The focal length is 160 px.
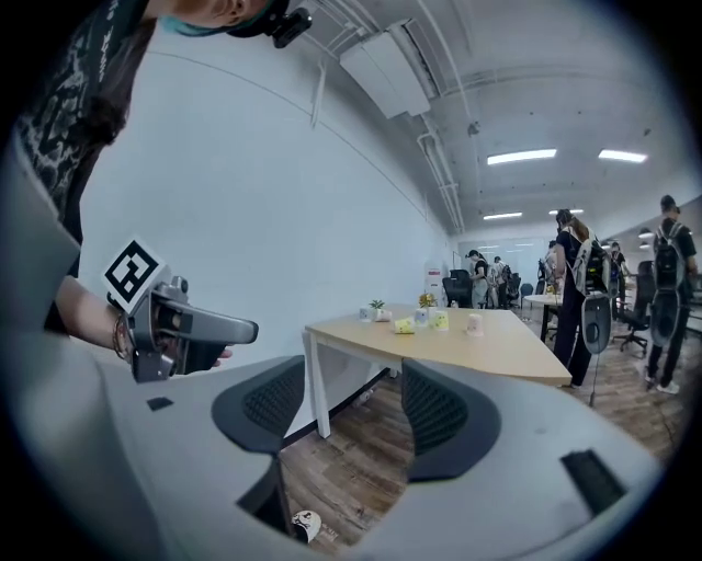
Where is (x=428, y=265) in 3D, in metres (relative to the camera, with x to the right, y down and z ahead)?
(1.329, -0.169, 2.702)

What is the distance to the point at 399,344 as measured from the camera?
1.872 ft

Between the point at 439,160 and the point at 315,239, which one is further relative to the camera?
the point at 439,160

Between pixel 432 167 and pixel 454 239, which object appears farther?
pixel 454 239

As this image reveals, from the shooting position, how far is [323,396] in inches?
31.94

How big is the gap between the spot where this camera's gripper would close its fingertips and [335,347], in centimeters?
65.1

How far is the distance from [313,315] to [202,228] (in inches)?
27.06

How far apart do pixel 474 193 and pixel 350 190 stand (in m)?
4.802

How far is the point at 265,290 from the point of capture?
717 millimetres

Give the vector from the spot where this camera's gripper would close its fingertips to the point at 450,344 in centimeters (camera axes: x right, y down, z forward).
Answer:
(37.0, 20.2, 42.2)

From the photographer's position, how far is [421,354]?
0.476 meters

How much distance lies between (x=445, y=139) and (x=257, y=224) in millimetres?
3685

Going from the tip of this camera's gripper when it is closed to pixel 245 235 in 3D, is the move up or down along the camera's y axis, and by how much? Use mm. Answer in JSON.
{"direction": "up", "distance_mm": 232}

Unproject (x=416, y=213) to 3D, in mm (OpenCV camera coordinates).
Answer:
(1064, -1027, 2519)

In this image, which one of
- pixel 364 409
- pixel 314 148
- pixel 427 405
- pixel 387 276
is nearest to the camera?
pixel 427 405

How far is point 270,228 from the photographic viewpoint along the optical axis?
0.738 meters

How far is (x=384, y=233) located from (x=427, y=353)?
4.341 ft

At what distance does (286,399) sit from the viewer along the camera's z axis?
0.085 metres

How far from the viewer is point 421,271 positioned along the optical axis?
2.554 m

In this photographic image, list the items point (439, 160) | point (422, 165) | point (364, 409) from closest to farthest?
point (364, 409) < point (439, 160) < point (422, 165)

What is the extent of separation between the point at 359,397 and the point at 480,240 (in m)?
5.661

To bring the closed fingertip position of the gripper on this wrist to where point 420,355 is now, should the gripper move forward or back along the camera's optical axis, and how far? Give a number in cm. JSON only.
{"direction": "forward", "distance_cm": 36.6}

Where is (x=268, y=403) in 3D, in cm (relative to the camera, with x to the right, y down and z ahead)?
(-4.4, 6.7, 6.8)

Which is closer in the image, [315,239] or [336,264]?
[315,239]

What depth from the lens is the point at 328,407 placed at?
968mm

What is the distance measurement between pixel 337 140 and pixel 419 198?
2158 mm

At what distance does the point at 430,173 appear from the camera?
3.094 metres
